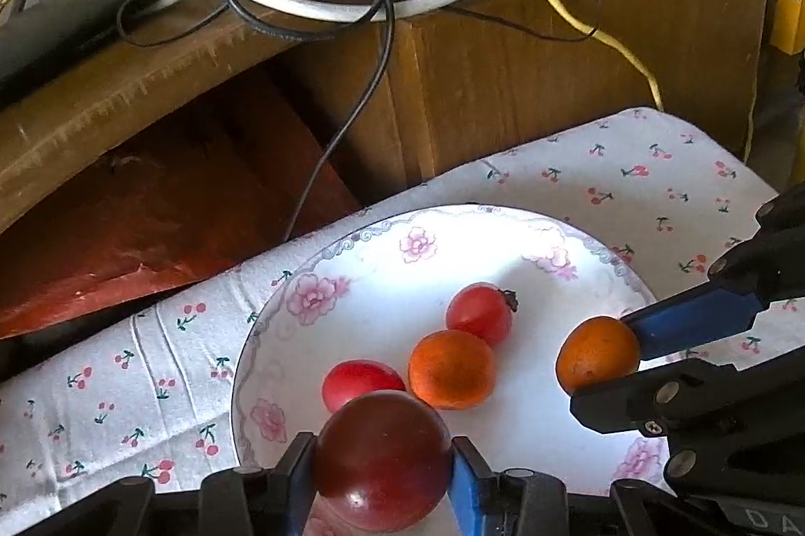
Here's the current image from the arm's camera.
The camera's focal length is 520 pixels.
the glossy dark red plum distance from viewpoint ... 5 inches.
